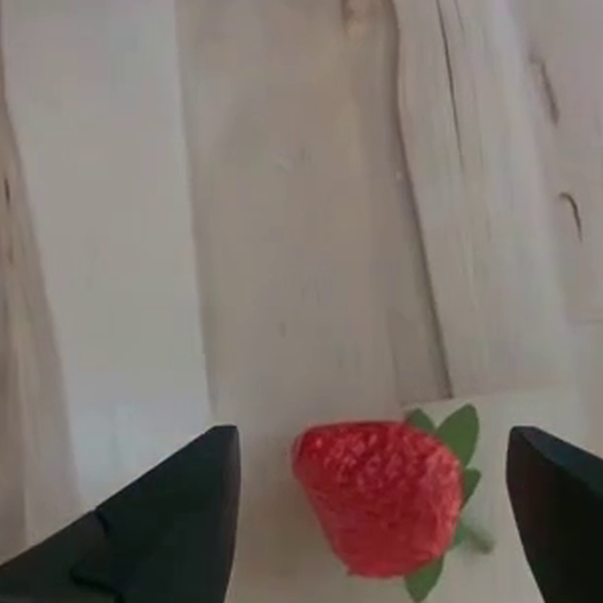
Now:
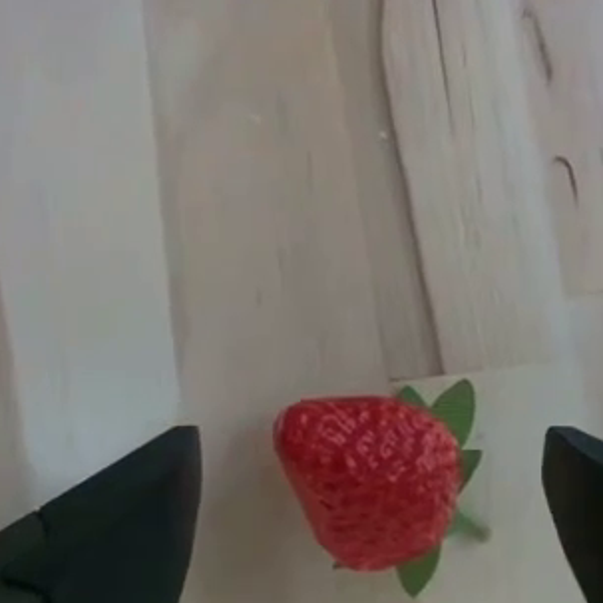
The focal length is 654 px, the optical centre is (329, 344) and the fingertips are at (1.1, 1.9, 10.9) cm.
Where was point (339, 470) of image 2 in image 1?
[349, 489]
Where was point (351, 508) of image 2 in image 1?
[361, 523]
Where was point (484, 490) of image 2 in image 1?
[487, 506]
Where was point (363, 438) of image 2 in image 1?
[371, 460]
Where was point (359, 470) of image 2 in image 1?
[367, 489]
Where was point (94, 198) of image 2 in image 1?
[135, 235]
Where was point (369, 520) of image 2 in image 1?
[377, 533]
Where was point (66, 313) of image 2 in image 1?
[110, 339]
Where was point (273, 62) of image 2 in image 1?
[298, 111]
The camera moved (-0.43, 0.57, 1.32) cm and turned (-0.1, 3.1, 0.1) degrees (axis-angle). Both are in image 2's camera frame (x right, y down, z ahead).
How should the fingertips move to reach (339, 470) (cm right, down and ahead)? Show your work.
Same point in image 1: (349, 489)
Lens distortion: small
With the camera's turn undone = (349, 489) rotated by (0.1, -3.1, -0.1) degrees = (314, 488)
Shift in x = 314 − 339 = -25 px
Pixels from centre = 314 − 329 = -15 px
Depth = (focal length × move right − pixels from centre × move ahead) ÷ shift = (654 × (-0.43) − (-15) × 1.32) ÷ (-25) = (-281.22 − (-19.8)) ÷ (-25) = -261.42 ÷ (-25) = 10.5 cm
Right of the camera = (x − centre x) × depth ÷ focal length = (339 − 329) × 10.5 ÷ 654 = 0.2 cm
Down from the camera = (y − centre y) × depth ÷ focal length = (470 − 344) × 10.5 ÷ 654 = 2.0 cm
From the fingertips = (right, down, depth) − fingertips = (0.2, 2.0, 10.5) − (1.1, 1.9, 10.9) = (-0.9, 0.1, -0.4) cm
Between the fingers? yes
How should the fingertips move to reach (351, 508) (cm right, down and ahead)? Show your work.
Same point in image 1: (361, 523)
Lens distortion: small
With the camera's turn undone = (361, 523) rotated by (0.1, -3.1, -0.1) degrees = (326, 522)
Shift in x = 326 − 351 = -25 px
Pixels from centre = 326 − 329 = -3 px
Depth = (focal length × move right − pixels from centre × move ahead) ÷ shift = (654 × (-0.43) − (-3) × 1.32) ÷ (-25) = (-281.22 − (-3.96)) ÷ (-25) = -277.26 ÷ (-25) = 11.1 cm
Right of the camera = (x − centre x) × depth ÷ focal length = (351 − 329) × 11.1 ÷ 654 = 0.4 cm
Down from the camera = (y − centre y) × depth ÷ focal length = (508 − 344) × 11.1 ÷ 654 = 2.8 cm
From the fingertips = (right, down, depth) − fingertips = (0.4, 2.8, 11.1) − (1.1, 1.9, 10.9) = (-0.7, 0.9, 0.2) cm
Between the fingers? yes
